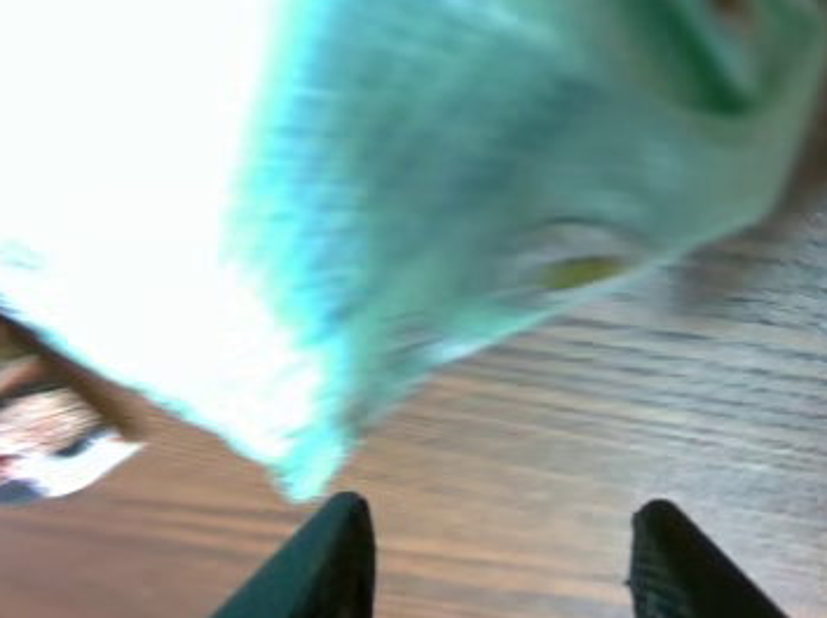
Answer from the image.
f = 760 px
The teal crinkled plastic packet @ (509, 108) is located 5cm from the end effector's fingertips.
